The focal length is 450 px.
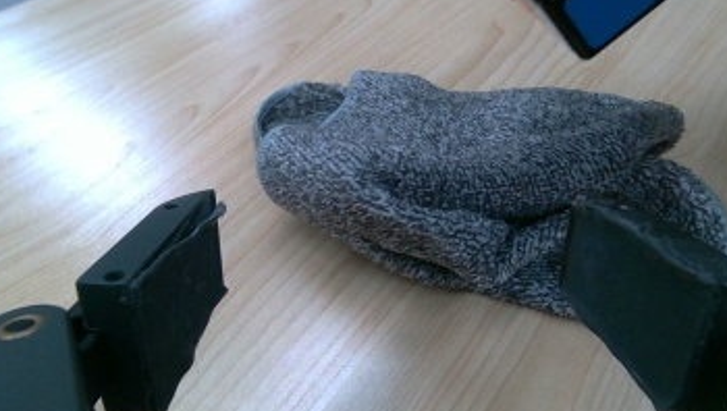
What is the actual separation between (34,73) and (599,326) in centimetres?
35.1

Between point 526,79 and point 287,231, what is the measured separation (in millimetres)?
168

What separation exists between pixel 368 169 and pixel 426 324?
0.064 m

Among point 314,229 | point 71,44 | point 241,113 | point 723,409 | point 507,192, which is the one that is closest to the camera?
point 723,409

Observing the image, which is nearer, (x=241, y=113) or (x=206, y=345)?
(x=206, y=345)

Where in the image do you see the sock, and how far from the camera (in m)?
(468, 196), 0.144 m

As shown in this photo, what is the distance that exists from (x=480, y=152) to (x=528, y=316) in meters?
0.062

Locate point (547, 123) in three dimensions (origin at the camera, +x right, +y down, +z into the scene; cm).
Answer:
(6.7, -3.0, 16.8)

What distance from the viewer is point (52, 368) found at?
5.5 centimetres

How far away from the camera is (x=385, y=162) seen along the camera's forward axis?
14.2 cm

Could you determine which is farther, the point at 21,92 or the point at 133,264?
the point at 21,92

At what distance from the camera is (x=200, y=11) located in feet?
1.122

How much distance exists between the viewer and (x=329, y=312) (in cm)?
16.9

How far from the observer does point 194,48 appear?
0.997 feet

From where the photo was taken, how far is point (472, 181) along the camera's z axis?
5.70 inches

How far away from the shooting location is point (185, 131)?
0.243 meters

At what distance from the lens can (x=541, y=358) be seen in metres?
0.155

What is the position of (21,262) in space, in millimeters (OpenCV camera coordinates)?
(-148, 25, 188)
